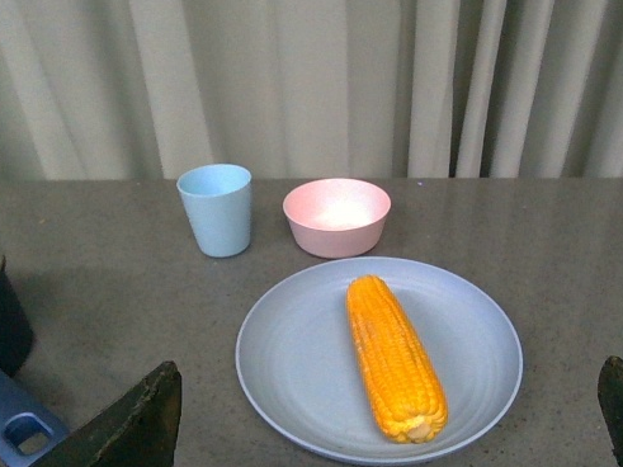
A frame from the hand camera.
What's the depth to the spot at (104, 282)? 52.2 cm
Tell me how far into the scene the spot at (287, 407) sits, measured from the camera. 36.1 cm
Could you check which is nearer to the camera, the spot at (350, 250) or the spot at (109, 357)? the spot at (109, 357)
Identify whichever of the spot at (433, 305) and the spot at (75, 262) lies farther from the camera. the spot at (75, 262)
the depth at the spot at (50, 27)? 62.1 cm
